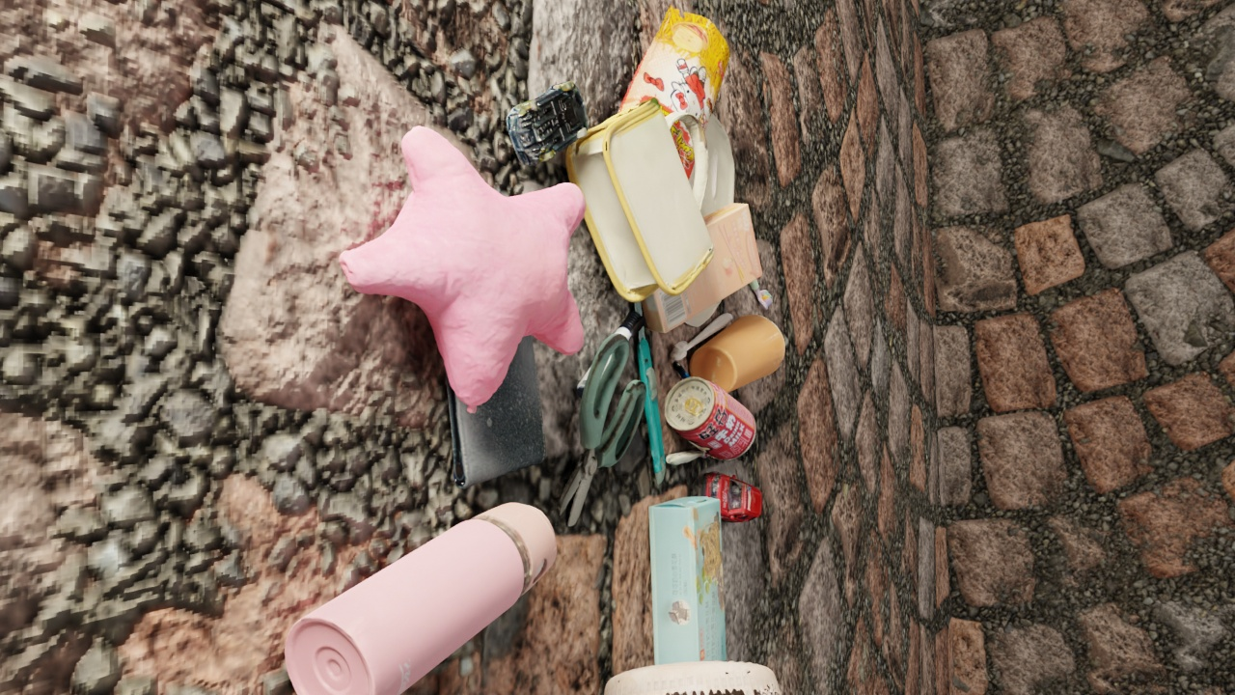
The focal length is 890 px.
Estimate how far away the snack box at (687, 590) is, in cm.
89.9
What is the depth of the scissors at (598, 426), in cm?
78.7
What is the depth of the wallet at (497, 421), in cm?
65.4
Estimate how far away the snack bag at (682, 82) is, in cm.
91.6
